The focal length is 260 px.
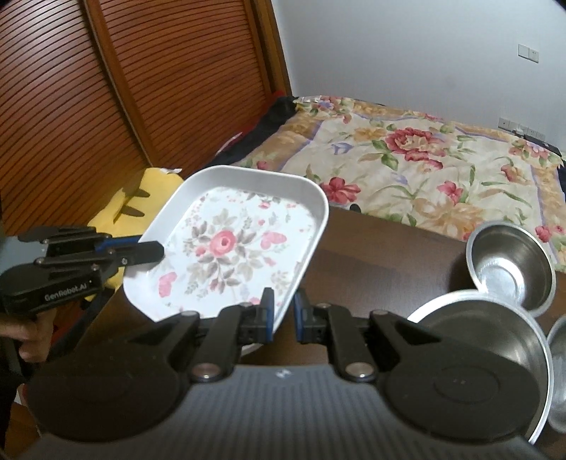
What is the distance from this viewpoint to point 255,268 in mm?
167

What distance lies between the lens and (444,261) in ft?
0.88

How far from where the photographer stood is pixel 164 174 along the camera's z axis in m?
0.69

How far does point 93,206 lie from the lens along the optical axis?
66.1 cm

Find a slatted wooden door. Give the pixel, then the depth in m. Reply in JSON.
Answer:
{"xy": [88, 88], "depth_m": 0.522}

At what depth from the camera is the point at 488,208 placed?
62.8cm

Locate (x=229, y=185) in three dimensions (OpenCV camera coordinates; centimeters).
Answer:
(-4.5, -3.8, 20.8)

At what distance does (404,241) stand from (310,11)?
2024 mm

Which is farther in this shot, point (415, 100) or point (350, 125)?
point (415, 100)

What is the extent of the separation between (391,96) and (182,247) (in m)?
2.01

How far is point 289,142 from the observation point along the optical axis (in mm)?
1007

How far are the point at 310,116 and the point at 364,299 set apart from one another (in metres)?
1.06

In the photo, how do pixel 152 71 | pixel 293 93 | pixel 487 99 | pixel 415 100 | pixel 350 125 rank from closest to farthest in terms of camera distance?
pixel 152 71, pixel 350 125, pixel 487 99, pixel 415 100, pixel 293 93

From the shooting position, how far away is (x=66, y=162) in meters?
0.54

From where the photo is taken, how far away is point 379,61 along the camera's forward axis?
1511mm

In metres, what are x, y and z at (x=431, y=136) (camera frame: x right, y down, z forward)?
(0.619, -0.408, 0.933)

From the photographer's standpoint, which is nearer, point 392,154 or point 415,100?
point 392,154

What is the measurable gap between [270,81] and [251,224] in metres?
1.20
